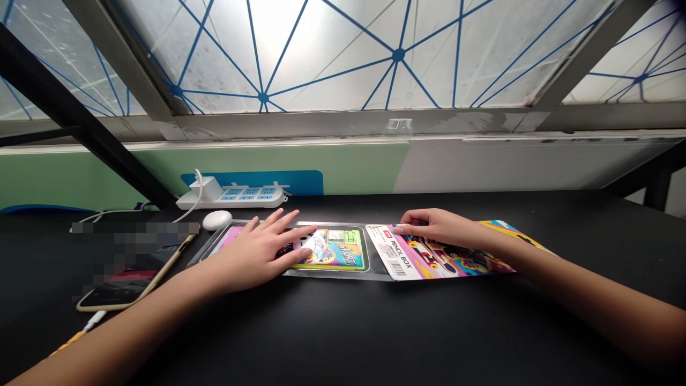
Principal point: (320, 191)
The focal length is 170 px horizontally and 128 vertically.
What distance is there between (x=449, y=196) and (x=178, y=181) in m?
0.689

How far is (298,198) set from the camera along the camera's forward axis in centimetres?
50.3

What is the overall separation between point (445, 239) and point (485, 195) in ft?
0.978

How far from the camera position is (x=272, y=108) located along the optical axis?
1.204ft

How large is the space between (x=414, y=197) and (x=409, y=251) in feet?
0.803

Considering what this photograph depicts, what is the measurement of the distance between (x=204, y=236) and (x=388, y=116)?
0.516m

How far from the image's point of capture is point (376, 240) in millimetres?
266

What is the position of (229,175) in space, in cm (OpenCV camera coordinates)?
(-22.7, -5.3, 42.0)

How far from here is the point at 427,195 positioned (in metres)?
0.440

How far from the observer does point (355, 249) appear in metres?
0.250

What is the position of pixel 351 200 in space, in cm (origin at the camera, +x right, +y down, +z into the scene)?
(8.9, 3.5, 48.3)

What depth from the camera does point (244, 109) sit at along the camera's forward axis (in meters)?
0.366

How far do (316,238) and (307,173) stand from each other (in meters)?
0.214

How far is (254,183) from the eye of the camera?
0.432 m

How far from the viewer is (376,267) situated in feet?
0.742

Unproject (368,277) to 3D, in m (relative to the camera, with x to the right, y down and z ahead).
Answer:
(0.060, 0.143, 0.213)

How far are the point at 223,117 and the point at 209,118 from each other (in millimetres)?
31

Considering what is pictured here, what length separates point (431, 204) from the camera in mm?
440
